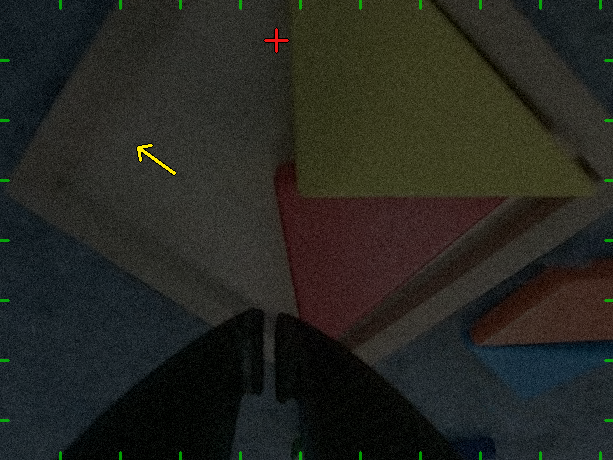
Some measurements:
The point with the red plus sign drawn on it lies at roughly 12 cm from the camera.
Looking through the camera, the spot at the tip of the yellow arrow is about 14 cm away.
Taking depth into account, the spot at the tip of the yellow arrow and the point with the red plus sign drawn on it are 5 cm apart.
